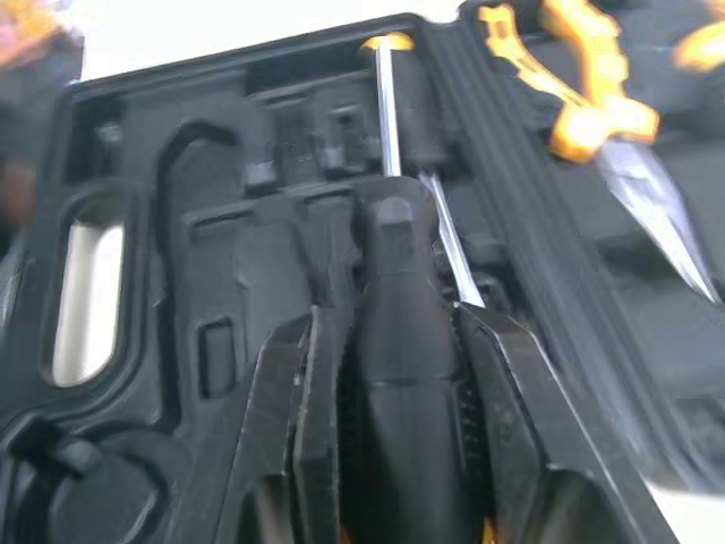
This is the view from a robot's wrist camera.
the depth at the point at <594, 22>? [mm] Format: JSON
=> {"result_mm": 196}
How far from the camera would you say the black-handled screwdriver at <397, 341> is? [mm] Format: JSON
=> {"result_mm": 76}
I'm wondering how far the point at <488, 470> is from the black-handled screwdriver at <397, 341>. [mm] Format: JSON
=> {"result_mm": 25}
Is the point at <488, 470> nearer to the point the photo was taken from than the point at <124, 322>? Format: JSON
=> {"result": true}
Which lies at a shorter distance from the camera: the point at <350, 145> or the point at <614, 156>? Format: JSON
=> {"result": "point at <614, 156>"}
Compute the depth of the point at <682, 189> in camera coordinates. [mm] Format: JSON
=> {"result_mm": 155}
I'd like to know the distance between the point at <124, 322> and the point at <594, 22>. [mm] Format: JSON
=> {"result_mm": 232}
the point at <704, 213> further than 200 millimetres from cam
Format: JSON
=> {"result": false}
